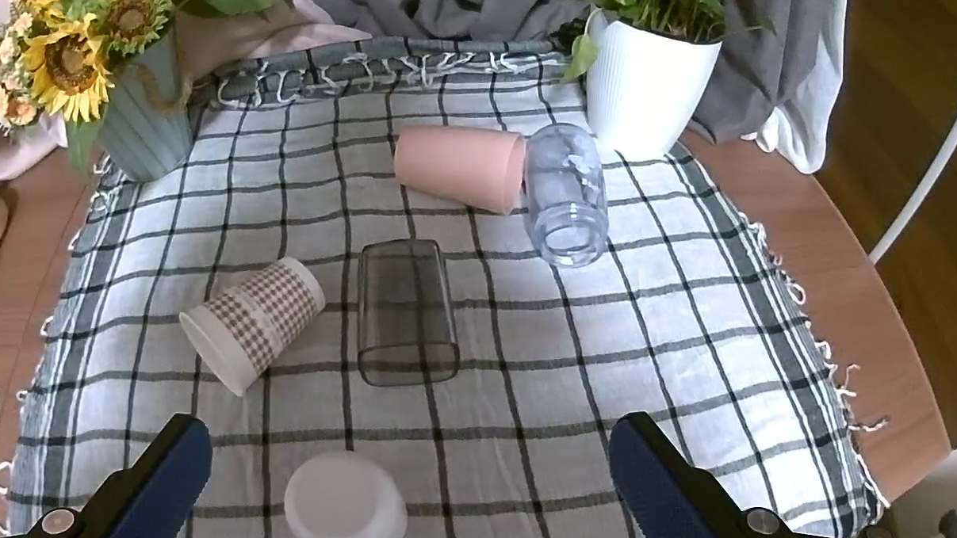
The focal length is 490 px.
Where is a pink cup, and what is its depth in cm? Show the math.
Location: (474, 167)
Endpoints: (452, 200), (465, 126)
Apparent size = sqrt((465 - 452)^2 + (200 - 126)^2) = 75 px
Physical size: about 6.6 cm
Distance = focal length * physical size / apparent size = 490 * 6.6 / 75 = 43.1 cm
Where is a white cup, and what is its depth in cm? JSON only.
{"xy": [342, 507], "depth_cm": 23.7}
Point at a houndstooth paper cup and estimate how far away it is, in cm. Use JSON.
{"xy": [241, 328], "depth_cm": 31.2}
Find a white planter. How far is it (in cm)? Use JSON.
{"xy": [646, 82], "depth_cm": 40.2}
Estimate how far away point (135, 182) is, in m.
0.511
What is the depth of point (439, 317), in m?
0.377
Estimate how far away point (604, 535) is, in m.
0.268
